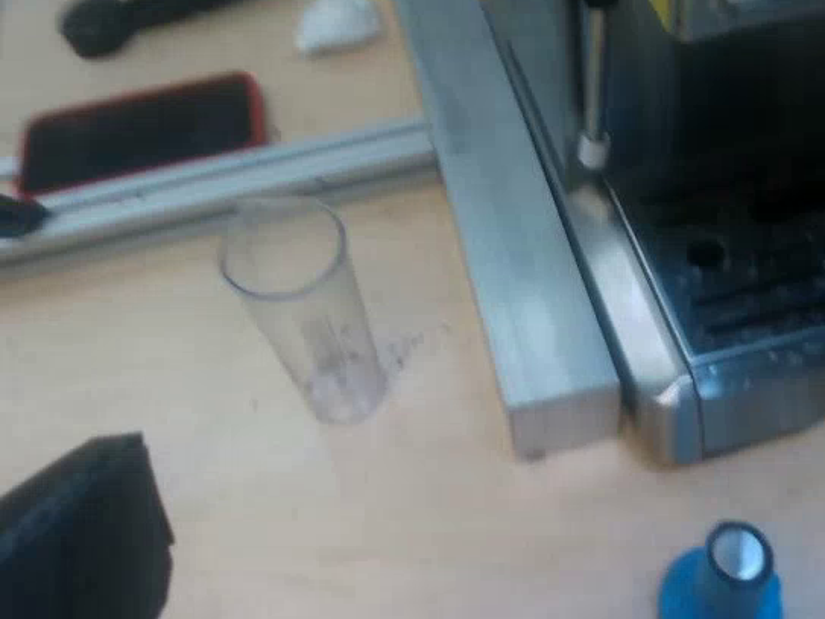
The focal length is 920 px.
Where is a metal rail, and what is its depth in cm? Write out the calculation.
Pixel: (488, 193)
Opposite edges: (444, 177), (535, 152)
Span in pixels = √((535 - 444)² + (177 - 152)²) = 94 px
Real span ≈ 4.9 cm
Distance = focal length × real span / span in pixels = 920 × 4.9 / 94 = 48.0 cm
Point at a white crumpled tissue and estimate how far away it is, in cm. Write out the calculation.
Pixel: (336, 14)
Opposite edges: (310, 3), (363, 44)
Span in pixels = √((363 - 310)² + (44 - 3)²) = 67 px
Real span ≈ 4.3 cm
Distance = focal length × real span / span in pixels = 920 × 4.3 / 67 = 59.0 cm
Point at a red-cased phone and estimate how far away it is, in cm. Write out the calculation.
Pixel: (140, 134)
Opposite edges: (21, 159), (265, 104)
Span in pixels = √((265 - 21)² + (159 - 104)²) = 250 px
Real span ≈ 14.6 cm
Distance = focal length × real span / span in pixels = 920 × 14.6 / 250 = 53.7 cm
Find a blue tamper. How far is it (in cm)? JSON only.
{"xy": [720, 581], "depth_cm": 32.6}
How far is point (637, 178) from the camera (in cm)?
45.4
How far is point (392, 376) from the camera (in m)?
0.468
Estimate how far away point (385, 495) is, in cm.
43.0
